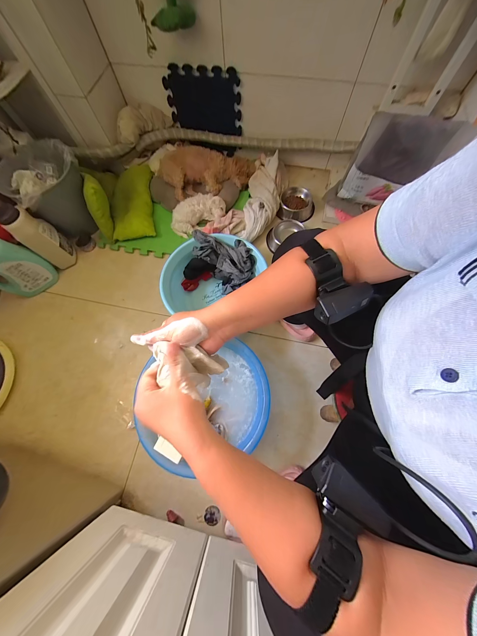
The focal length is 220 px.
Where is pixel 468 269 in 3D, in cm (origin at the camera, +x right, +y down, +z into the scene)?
(18.5, -3.8, 17.6)

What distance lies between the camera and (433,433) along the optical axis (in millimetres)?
192

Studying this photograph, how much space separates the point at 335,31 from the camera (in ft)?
2.187

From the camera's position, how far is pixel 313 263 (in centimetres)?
27.5

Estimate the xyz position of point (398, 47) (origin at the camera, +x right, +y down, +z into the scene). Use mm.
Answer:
(477, -807, 657)

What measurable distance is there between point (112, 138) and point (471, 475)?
4.436 ft

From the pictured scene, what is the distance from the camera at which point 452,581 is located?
16.8cm

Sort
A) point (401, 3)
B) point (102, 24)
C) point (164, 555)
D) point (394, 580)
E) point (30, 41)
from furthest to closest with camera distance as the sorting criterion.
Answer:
1. point (102, 24)
2. point (30, 41)
3. point (401, 3)
4. point (164, 555)
5. point (394, 580)

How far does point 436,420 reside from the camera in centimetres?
19.5

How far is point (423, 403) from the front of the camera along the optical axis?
209 millimetres

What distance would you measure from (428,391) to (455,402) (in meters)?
0.020

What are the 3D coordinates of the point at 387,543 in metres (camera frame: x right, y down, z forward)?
(0.136, 0.206, 0.201)

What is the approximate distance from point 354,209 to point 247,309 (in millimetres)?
898

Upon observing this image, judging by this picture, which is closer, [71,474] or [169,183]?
[71,474]

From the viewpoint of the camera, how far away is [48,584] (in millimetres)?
329

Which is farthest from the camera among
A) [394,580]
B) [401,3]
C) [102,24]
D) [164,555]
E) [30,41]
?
[102,24]

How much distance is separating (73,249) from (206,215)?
55.9 cm

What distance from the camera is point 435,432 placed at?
0.626ft

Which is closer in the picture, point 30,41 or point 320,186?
point 30,41

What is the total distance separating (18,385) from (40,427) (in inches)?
6.72

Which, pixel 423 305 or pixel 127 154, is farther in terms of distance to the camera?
pixel 127 154

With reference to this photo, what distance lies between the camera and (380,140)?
26.53 inches

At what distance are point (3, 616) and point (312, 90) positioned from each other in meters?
1.443
